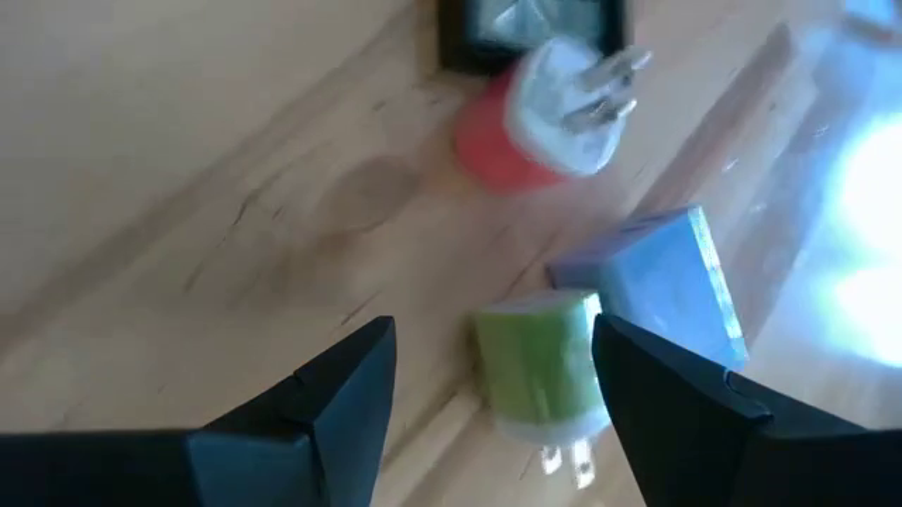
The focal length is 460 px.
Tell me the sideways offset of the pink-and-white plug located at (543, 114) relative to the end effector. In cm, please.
right: 0.9 cm
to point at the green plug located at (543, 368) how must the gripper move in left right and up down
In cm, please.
right: 1.0 cm / down: 1.0 cm
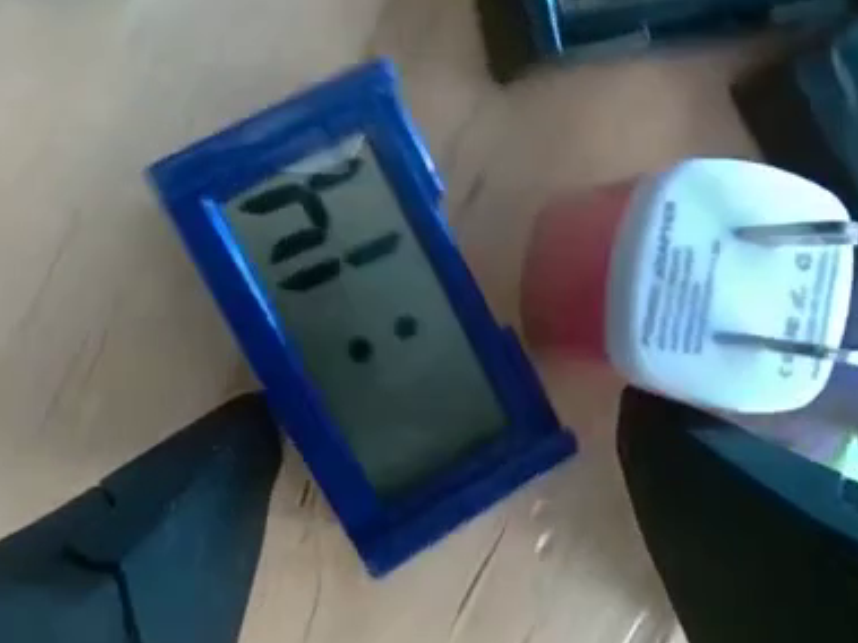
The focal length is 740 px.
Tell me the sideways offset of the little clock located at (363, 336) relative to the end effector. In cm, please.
left: 1.4 cm
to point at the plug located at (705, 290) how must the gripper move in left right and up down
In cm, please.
right: 2.5 cm / up: 2.7 cm
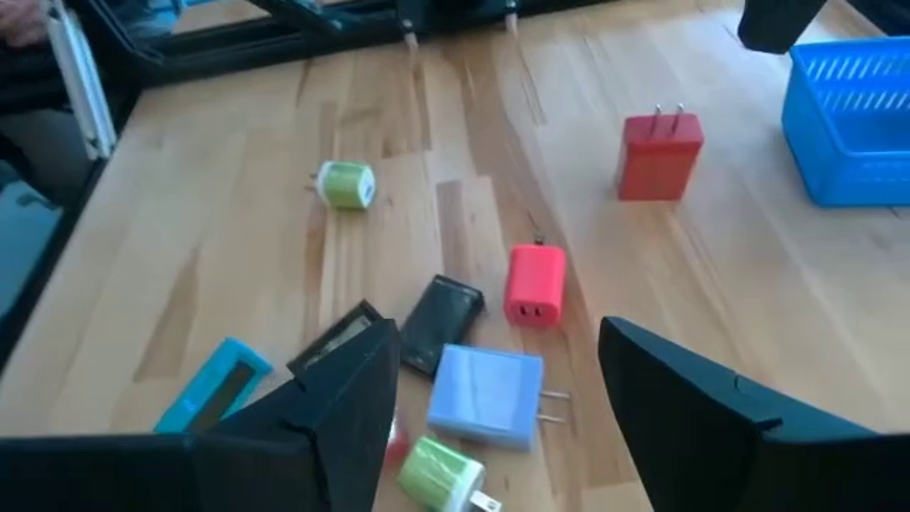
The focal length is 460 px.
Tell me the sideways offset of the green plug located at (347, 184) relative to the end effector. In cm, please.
left: 9.9 cm
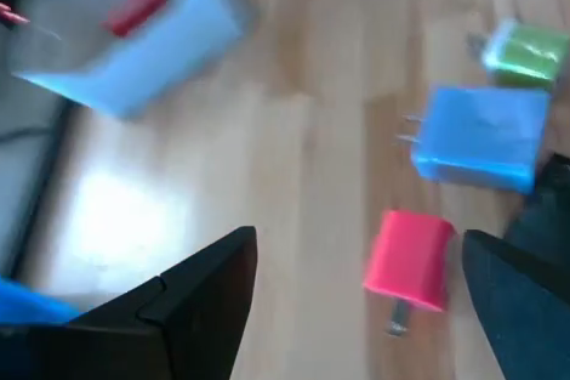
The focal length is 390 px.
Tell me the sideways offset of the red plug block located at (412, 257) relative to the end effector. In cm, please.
right: 2.9 cm
